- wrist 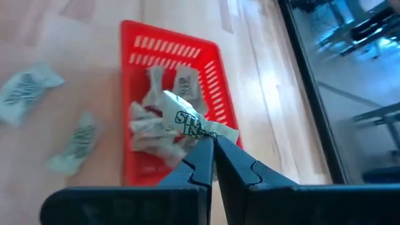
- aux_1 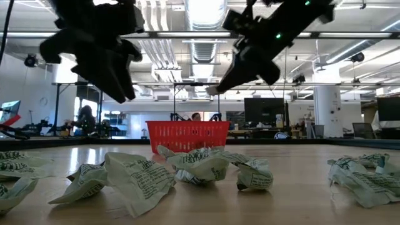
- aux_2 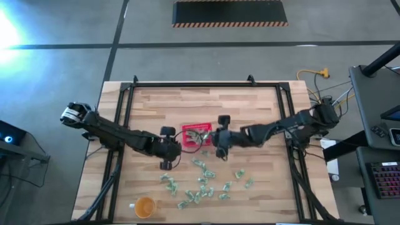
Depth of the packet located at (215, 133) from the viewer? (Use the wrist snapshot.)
0.11 metres
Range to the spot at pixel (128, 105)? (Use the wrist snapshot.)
0.16 metres
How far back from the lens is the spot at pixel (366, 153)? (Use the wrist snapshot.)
2.22 metres
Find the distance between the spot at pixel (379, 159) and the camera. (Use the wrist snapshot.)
2.32 metres
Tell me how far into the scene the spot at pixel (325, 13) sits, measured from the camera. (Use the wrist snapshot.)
2.97 metres
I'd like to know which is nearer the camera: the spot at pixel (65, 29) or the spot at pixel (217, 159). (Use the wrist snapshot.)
the spot at pixel (217, 159)
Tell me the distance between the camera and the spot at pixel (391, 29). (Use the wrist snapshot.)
2.52 metres
